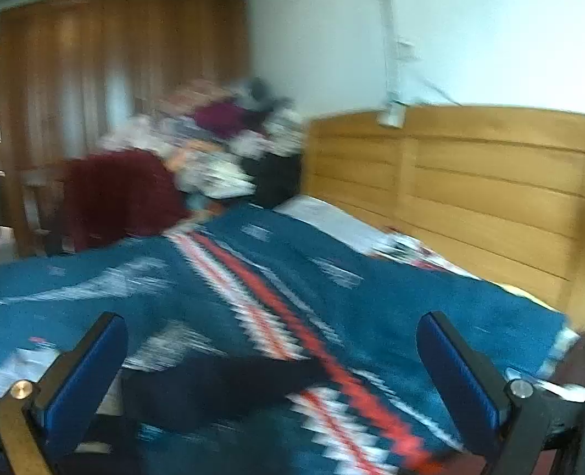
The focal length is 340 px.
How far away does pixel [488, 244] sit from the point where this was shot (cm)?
77.5 centimetres
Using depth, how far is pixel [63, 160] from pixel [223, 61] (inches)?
53.1 inches
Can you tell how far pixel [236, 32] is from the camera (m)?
2.156 metres
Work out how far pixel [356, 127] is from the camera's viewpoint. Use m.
1.263 metres
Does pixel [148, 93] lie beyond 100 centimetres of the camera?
yes
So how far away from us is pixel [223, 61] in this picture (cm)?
218.0 centimetres
